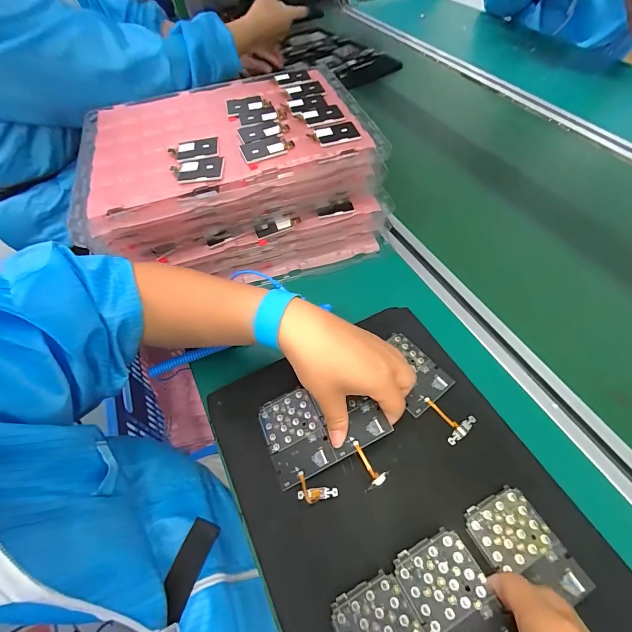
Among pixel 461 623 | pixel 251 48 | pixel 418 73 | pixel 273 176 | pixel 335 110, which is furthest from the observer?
pixel 418 73

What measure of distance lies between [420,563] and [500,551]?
0.219 feet

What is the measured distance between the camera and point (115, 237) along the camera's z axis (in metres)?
0.372

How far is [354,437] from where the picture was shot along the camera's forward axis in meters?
0.301

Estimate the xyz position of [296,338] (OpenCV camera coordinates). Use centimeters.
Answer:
(-1.5, 1.7, 26.8)

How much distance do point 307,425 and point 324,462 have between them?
36mm

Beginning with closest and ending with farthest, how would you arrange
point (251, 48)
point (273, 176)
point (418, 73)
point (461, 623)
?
point (461, 623) → point (273, 176) → point (251, 48) → point (418, 73)

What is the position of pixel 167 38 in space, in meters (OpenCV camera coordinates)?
(-0.254, -0.472, 0.581)

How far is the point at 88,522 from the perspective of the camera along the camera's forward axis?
9.04 inches

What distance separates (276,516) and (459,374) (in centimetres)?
21.8

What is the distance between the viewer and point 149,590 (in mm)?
233

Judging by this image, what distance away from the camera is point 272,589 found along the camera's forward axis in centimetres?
26.3

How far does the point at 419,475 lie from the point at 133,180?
42.2cm

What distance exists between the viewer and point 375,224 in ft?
1.496

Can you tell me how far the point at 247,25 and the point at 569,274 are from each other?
2.376 ft

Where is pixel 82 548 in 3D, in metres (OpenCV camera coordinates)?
(-0.148, 0.147, 0.216)

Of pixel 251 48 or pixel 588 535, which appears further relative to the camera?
pixel 251 48

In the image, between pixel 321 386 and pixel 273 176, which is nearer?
pixel 321 386

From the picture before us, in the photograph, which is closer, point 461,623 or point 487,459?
point 461,623

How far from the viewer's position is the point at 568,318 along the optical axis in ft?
1.455

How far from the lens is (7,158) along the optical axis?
589 mm

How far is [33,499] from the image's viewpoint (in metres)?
0.209

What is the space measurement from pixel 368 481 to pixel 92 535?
205mm
